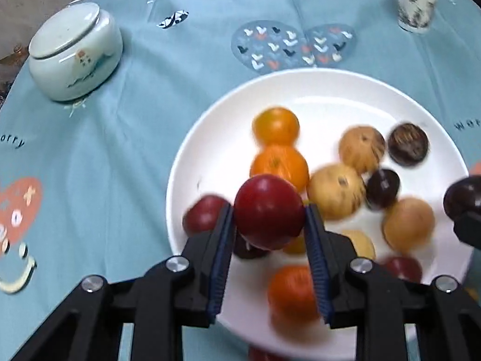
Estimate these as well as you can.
Query: If the camera were pointing due south, would the dark cherry near [476, 194] be east or west of the red tomato near [269, 209]?
Result: west
Query: If you packed items into a bag while scanning the picture left to right, would the red tomato near [269, 209] go in after the dark cherry near [476, 194]?
Result: no
Query: To fix the centring error on the teal patterned cloth near [83, 171], should the camera be rotated right or left?
Result: left
